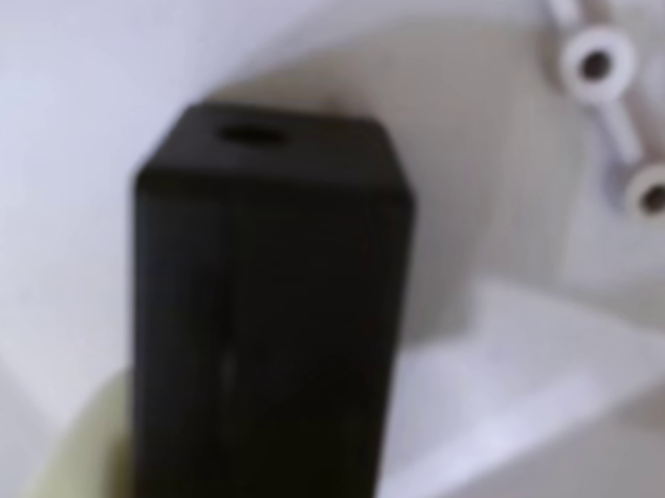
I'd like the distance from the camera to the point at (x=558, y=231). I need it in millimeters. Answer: ~96 mm
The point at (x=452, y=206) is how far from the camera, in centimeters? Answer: ~9.5 cm
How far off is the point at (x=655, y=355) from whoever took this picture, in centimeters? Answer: ~10.0 cm
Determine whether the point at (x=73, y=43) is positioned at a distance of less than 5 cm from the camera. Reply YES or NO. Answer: NO
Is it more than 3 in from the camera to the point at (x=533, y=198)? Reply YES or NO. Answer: YES
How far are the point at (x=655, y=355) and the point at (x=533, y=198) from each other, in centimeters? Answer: ~1.5 cm
